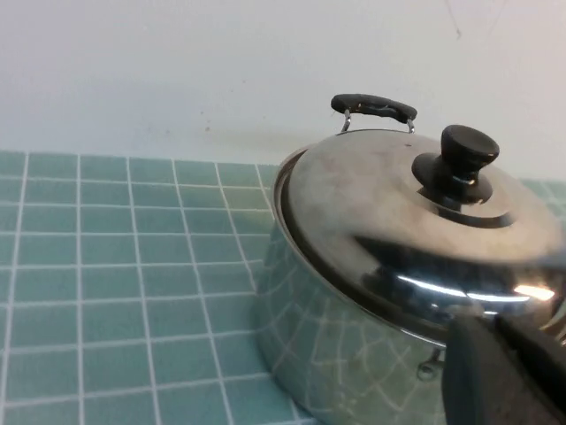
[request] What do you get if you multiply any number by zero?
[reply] Any number multiplied by zero gives zero.
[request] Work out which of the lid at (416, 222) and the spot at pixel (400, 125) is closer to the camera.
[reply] the lid at (416, 222)
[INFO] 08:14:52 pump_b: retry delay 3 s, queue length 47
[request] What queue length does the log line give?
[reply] 47
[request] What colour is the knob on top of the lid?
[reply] black
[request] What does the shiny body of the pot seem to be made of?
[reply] metal
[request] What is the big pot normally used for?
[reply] cooking food
